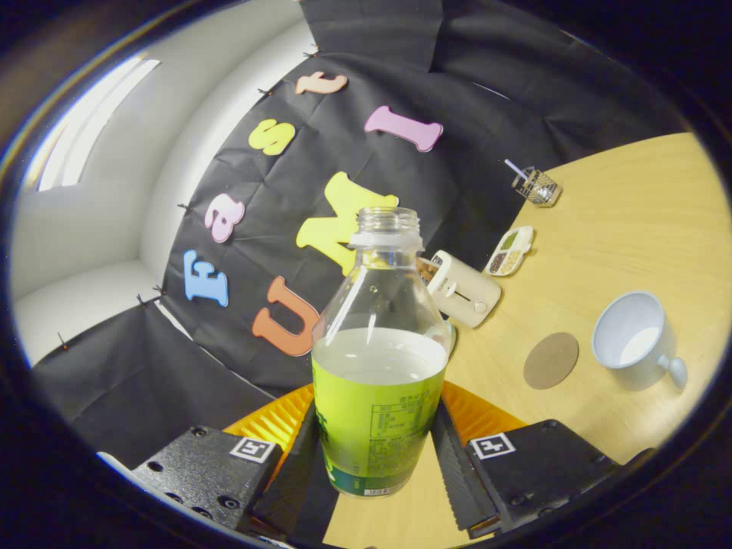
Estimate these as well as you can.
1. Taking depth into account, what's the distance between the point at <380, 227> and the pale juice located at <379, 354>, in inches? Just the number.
2.3
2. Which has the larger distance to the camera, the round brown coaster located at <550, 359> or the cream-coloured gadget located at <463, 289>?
cream-coloured gadget
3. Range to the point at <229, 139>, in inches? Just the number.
36.5
